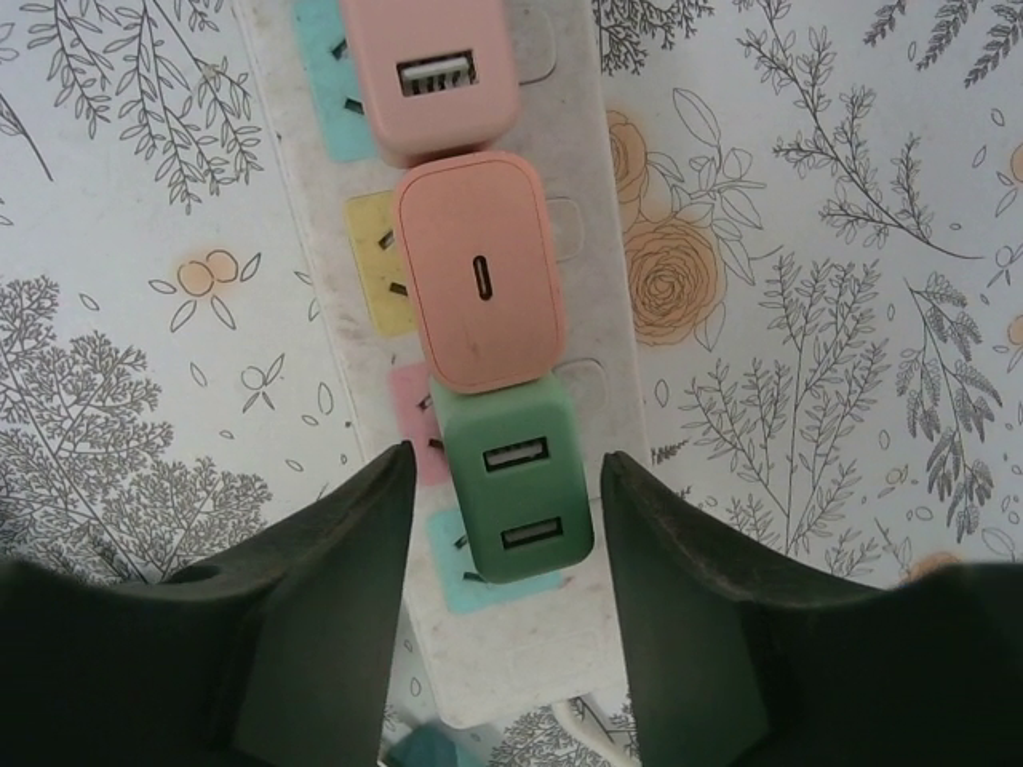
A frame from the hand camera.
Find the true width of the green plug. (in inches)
1.0 inches
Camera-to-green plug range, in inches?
4.8 inches
